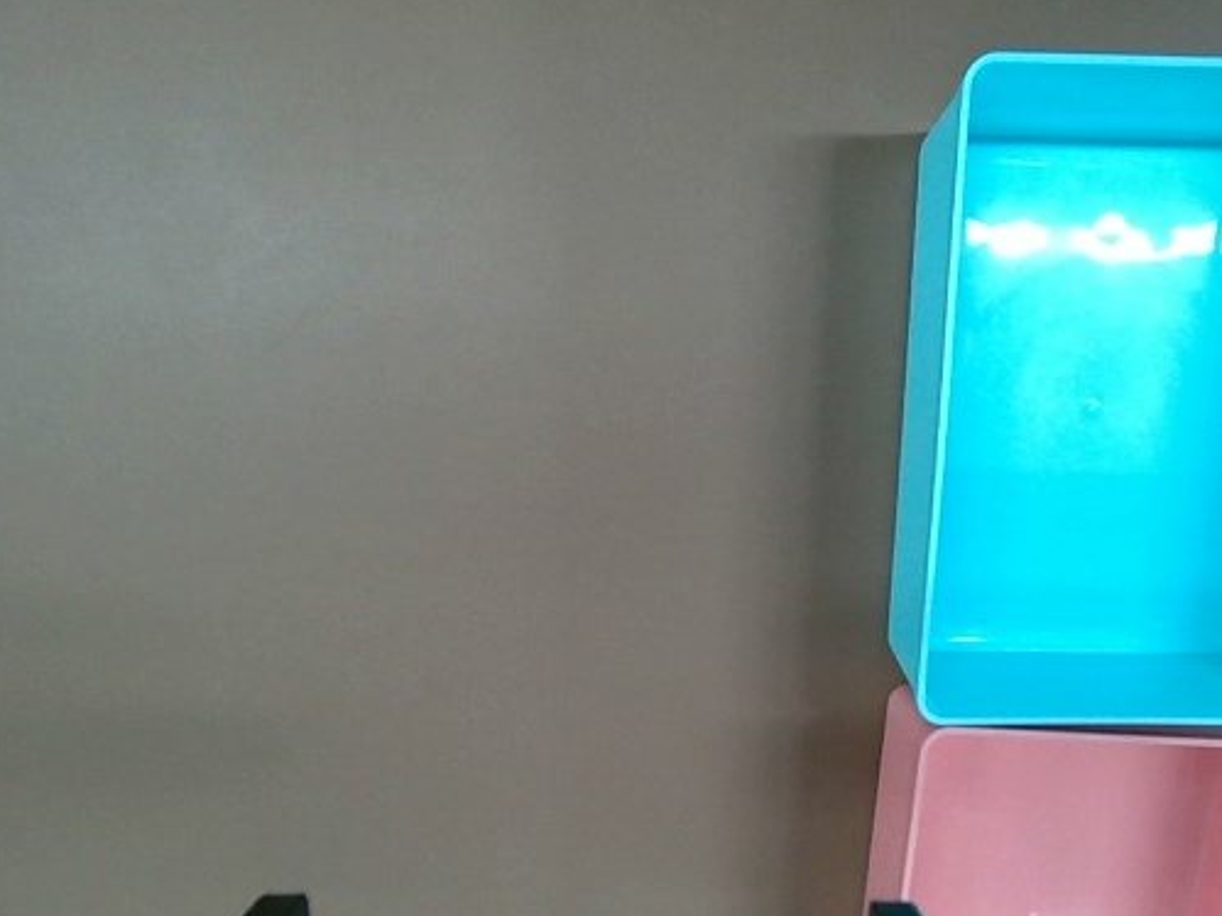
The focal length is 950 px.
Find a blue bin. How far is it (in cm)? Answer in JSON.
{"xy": [1174, 309], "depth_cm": 54.9}
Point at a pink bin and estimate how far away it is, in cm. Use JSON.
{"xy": [1120, 890], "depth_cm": 62.4}
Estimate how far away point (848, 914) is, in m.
0.63
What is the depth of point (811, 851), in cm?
61.6
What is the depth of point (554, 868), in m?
0.62
